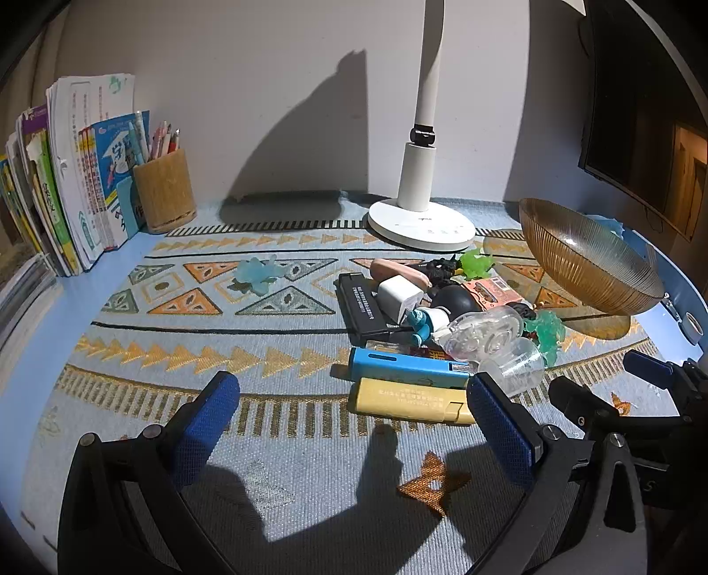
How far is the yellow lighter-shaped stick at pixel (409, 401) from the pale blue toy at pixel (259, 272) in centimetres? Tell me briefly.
Close to 19.7 cm.
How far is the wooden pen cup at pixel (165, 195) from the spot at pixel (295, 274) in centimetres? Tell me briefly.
Close to 26.4 cm.
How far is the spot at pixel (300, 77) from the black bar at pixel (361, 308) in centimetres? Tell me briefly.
Close to 36.6 cm.
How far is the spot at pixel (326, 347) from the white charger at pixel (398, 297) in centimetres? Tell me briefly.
Close to 6.7 cm.
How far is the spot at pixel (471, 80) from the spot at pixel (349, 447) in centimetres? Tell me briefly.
Close to 51.7 cm.
